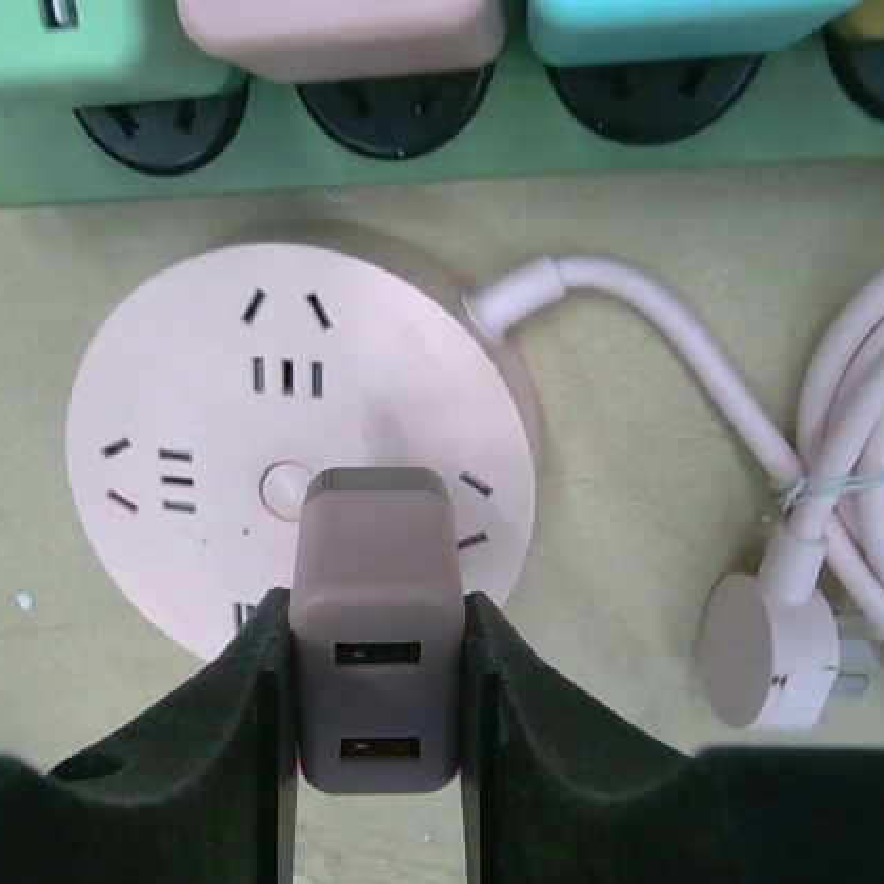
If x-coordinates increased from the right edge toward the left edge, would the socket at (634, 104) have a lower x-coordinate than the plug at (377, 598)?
yes
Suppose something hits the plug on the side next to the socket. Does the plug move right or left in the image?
left
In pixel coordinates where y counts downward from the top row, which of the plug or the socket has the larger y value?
the plug
